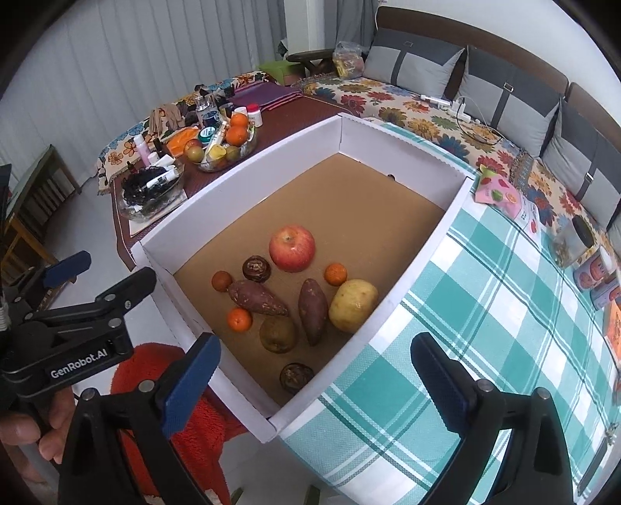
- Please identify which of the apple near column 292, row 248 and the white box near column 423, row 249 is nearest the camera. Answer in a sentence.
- The white box is the nearer one.
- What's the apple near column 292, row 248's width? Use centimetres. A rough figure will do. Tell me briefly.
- roughly 7 cm
